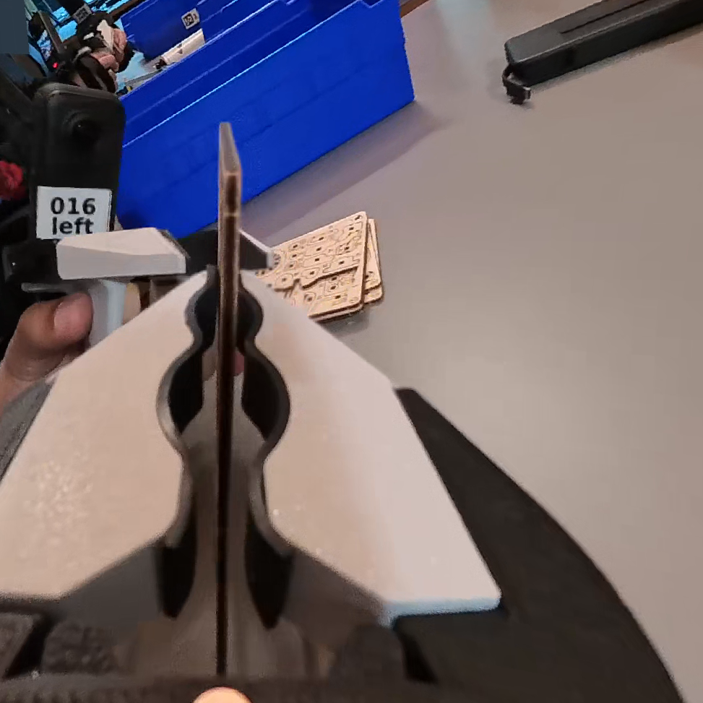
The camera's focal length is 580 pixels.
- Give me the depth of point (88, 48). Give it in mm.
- 1298 mm
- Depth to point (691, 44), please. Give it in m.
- 0.430 m
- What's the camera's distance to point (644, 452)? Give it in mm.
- 238 mm
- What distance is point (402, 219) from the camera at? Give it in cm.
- 40.2 cm
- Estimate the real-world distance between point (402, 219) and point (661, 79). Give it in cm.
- 17.9 cm
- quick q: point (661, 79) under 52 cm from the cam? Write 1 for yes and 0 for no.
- 1
